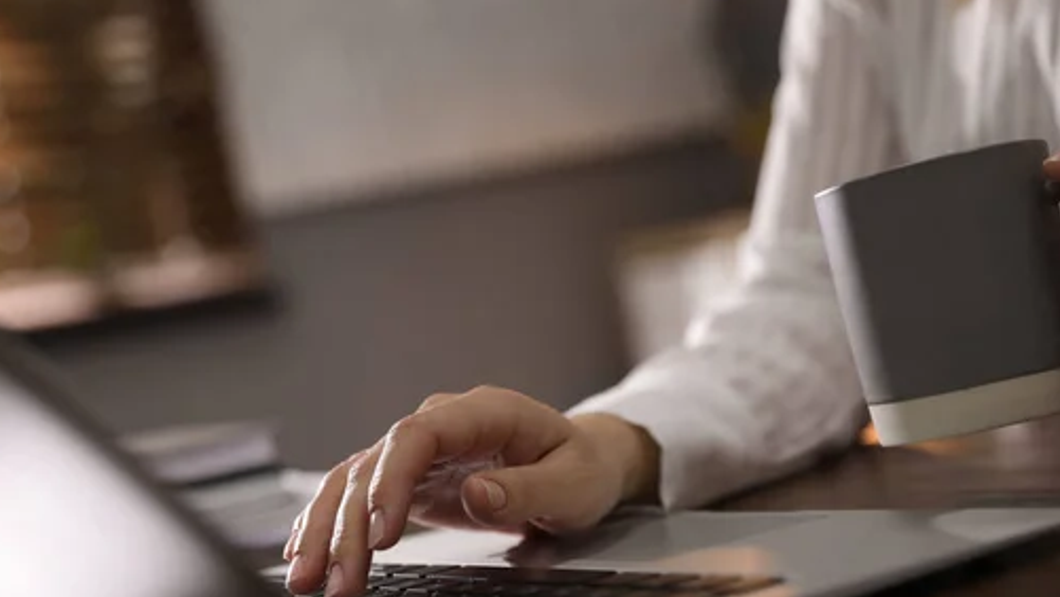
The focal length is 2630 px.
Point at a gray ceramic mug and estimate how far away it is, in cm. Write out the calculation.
Position in the image: (959, 293)
Edge pixels: (921, 161), (999, 424)
Size in the image = √((999 - 921)² + (424 - 161)²) = 274 px
Real size ≈ 9.5 cm
Depth = focal length · real size / size in the image = 2630 · 9.5 / 274 = 91.2 cm
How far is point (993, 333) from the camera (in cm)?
91.1
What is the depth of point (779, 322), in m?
1.28
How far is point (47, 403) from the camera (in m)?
0.70
